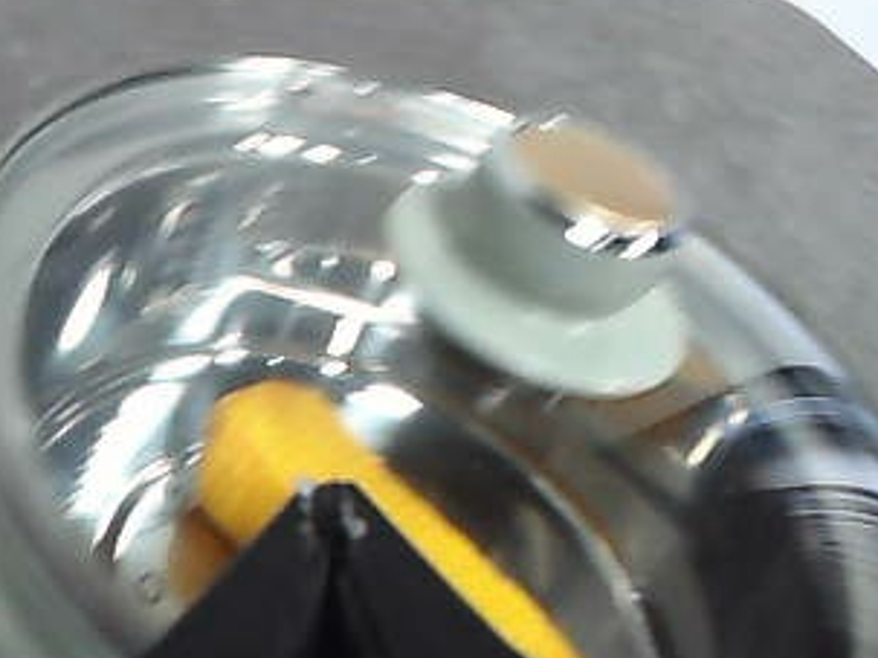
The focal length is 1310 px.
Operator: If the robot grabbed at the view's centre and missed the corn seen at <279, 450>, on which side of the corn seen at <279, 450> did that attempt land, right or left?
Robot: right
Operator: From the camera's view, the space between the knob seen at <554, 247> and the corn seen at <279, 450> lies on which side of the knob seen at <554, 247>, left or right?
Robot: left
